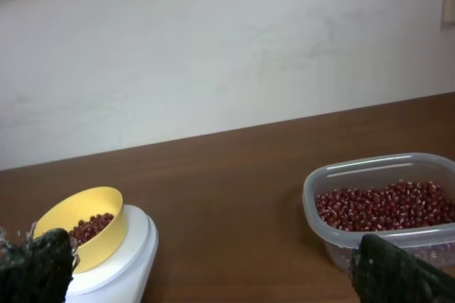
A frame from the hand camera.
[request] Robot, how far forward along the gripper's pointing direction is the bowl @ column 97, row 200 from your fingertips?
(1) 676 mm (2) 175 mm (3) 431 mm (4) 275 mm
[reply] 4
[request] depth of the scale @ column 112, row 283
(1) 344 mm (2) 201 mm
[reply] 1
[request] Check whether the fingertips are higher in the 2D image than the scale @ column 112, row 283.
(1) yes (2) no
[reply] 1
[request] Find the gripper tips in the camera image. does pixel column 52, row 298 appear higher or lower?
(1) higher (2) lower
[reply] 2
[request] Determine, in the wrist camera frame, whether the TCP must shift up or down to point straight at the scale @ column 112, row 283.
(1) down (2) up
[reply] 1
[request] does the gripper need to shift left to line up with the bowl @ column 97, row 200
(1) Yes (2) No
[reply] 1
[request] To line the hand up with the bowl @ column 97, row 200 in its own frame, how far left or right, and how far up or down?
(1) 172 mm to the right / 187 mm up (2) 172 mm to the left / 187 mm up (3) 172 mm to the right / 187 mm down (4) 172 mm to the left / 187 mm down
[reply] 4
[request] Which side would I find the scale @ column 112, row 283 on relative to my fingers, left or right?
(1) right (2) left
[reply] 2
